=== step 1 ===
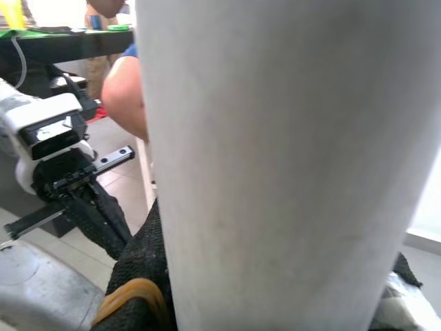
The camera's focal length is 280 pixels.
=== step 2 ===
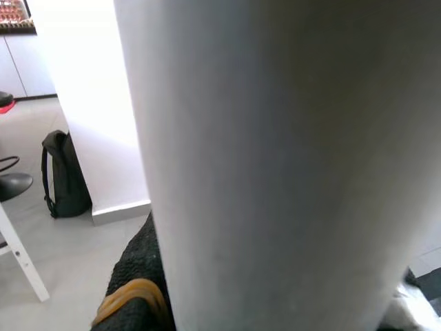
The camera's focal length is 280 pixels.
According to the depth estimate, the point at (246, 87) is 41 millimeters from the camera.
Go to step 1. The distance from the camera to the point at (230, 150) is 47 millimeters.
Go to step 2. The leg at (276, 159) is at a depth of 44 millimeters.
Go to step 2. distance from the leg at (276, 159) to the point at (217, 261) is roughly 25 millimeters
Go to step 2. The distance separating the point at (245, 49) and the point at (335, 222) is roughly 32 millimeters.
